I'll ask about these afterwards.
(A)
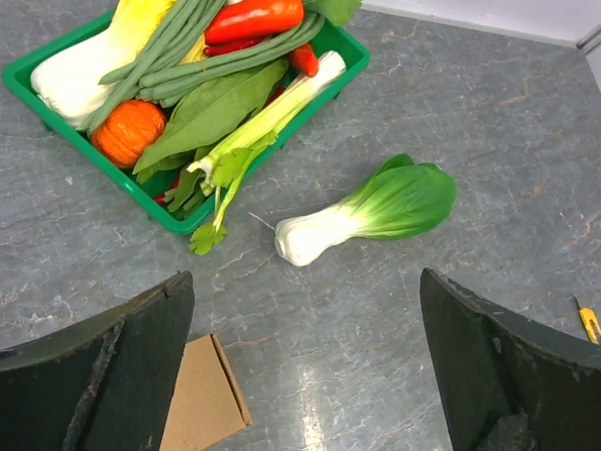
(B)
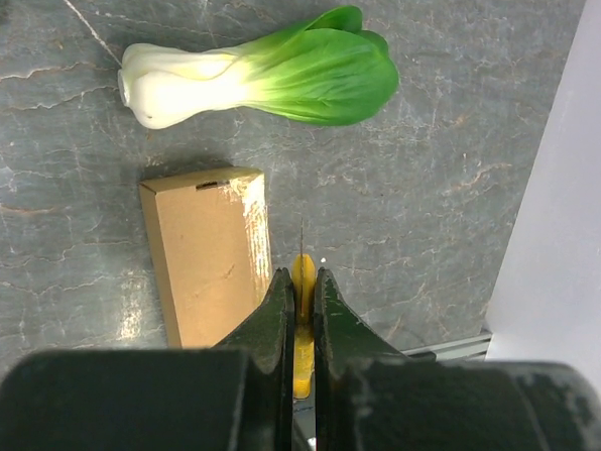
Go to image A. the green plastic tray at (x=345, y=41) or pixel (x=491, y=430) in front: pixel (x=491, y=430)
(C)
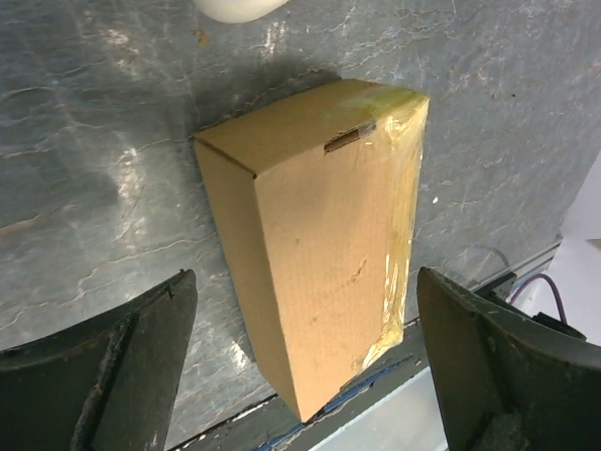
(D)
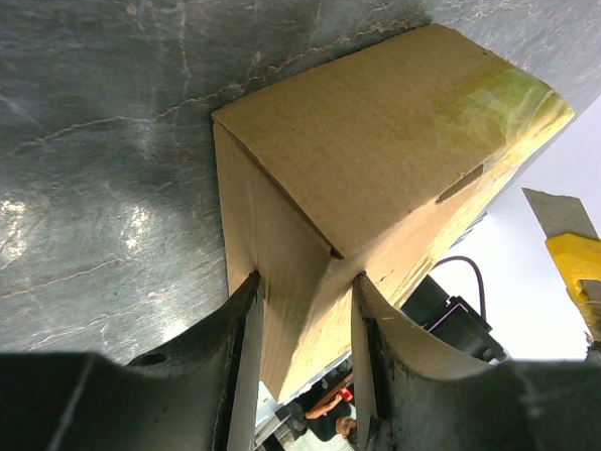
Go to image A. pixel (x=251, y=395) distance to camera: 0.417 m
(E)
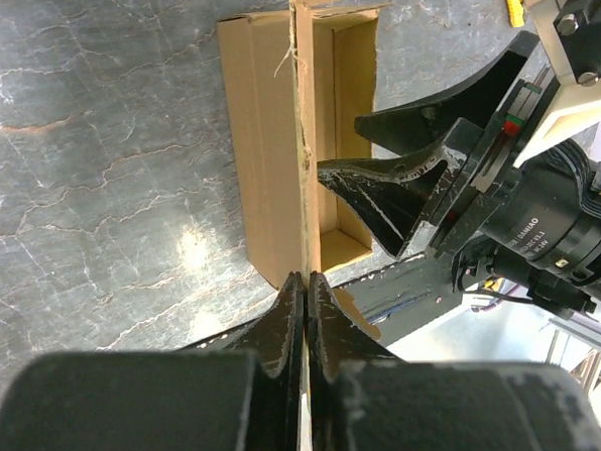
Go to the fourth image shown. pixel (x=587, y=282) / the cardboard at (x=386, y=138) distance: 0.100 m
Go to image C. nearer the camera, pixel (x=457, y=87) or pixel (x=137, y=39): pixel (x=137, y=39)
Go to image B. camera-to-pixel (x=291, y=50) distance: 0.313 m
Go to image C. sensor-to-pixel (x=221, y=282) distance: 0.221 m
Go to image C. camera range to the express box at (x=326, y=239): 0.177 m
